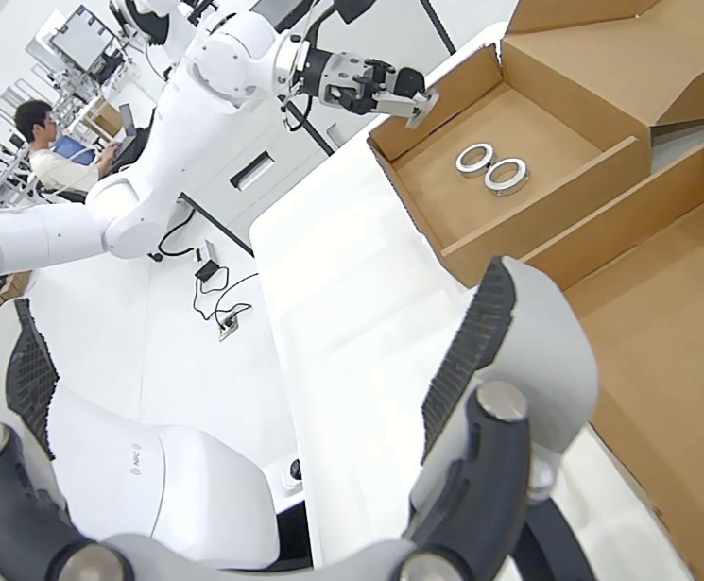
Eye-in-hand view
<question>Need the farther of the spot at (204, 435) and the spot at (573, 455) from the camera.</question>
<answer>The farther one is the spot at (204, 435).</answer>
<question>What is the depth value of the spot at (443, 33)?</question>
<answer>Close to 1.046 m.</answer>
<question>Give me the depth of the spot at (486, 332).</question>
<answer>Its depth is about 0.092 m.</answer>
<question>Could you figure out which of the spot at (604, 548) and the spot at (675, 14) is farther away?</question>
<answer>The spot at (675, 14) is deeper.</answer>
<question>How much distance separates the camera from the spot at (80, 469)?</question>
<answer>0.404 m or so.</answer>
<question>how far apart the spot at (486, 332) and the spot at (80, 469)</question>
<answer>Close to 0.457 m.</answer>
